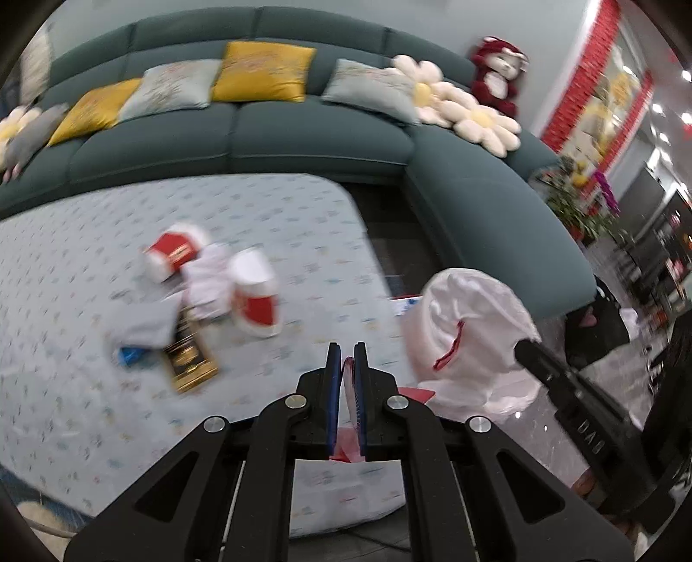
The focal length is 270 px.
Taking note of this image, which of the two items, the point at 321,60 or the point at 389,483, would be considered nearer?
the point at 389,483

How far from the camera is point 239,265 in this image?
250 millimetres

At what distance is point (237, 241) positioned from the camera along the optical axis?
378mm

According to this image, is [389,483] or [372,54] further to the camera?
[372,54]

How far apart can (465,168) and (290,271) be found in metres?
0.84

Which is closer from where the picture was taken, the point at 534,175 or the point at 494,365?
the point at 494,365

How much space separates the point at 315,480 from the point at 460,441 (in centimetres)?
22.6

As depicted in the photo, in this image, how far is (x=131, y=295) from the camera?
0.28m

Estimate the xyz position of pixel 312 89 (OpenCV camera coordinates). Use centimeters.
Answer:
(-16.6, -92.9, 104.5)

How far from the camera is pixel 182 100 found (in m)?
0.70

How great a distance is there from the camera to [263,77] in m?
0.82

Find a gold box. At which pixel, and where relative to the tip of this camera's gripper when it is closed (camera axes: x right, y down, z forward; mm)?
(190, 359), offset (-171, 51, 117)

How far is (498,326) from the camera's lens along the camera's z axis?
0.19 m

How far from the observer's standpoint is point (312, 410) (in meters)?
0.08

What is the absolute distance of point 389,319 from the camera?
0.36 m

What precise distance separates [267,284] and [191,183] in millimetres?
355

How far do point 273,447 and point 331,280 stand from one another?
32.1 centimetres

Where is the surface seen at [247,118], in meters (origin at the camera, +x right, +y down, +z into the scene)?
(-0.359, -0.586, 0.784)
